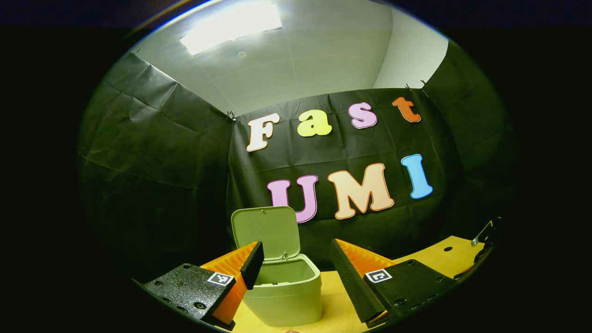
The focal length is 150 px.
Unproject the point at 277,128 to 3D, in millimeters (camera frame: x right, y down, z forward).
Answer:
(-127, -299, 998)

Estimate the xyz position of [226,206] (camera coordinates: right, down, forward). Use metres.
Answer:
(-0.488, 0.320, 0.918)

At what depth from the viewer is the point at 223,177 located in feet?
3.087

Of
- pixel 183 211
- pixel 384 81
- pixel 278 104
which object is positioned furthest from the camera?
pixel 384 81

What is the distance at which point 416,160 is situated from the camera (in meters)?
0.642

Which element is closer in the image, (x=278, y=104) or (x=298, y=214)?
(x=298, y=214)

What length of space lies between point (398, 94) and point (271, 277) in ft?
4.641

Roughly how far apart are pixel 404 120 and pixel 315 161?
0.690 m

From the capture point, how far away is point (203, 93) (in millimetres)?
1761

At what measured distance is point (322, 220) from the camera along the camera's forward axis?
0.735 metres

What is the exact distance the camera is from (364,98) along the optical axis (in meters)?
0.885

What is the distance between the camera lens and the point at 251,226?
0.364m

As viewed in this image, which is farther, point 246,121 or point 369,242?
point 246,121

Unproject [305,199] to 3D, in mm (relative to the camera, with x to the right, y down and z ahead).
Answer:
(51, 208, 788)

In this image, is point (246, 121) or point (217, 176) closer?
point (217, 176)

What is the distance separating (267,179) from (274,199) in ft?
0.489

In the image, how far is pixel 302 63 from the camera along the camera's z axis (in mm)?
1535

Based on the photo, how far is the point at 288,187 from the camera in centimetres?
83.7

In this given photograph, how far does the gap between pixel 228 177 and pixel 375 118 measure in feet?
3.639

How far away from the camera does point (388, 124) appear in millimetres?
775

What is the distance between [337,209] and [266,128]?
771 millimetres

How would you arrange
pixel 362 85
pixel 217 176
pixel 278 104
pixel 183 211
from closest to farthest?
pixel 183 211
pixel 217 176
pixel 278 104
pixel 362 85

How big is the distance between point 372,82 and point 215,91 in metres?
2.474
